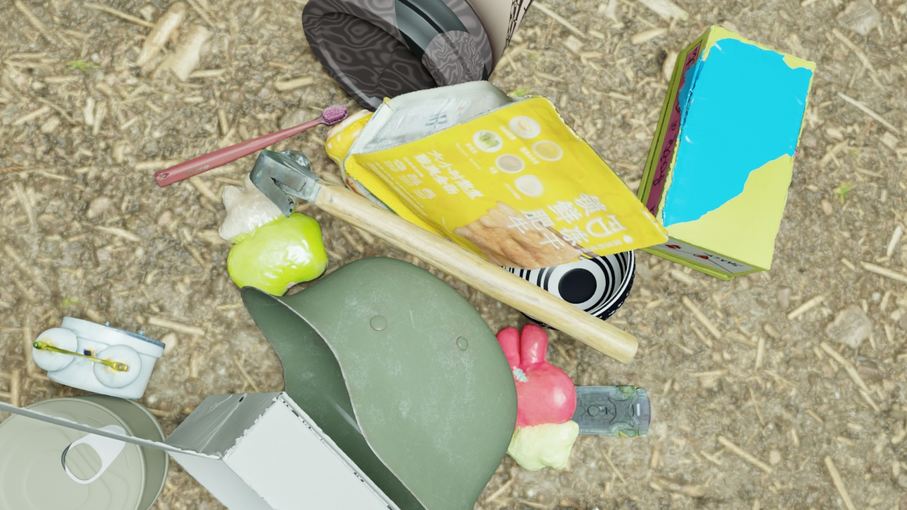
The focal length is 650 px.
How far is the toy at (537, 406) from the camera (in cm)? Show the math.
Edge pixels: (531, 323), (544, 468)
True span ≈ 13.3 cm
Apparent span = sqrt((544 - 531)^2 + (468 - 323)^2) = 146 px
Distance from the camera = focal length * true span / apparent span = 650 * 13.3 / 146 = 59.2 cm
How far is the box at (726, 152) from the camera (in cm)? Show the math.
Edge pixels: (755, 41), (689, 267)
True span ≈ 23.3 cm
Apparent span = sqrt((755 - 689)^2 + (267 - 41)^2) = 235 px
Distance from the camera = focal length * true span / apparent span = 650 * 23.3 / 235 = 64.4 cm
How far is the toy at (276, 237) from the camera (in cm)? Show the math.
Edge pixels: (248, 177), (248, 286)
True span ≈ 10.0 cm
Apparent span = 286 - 177 = 109 px
Distance from the camera = focal length * true span / apparent span = 650 * 10.0 / 109 = 59.6 cm
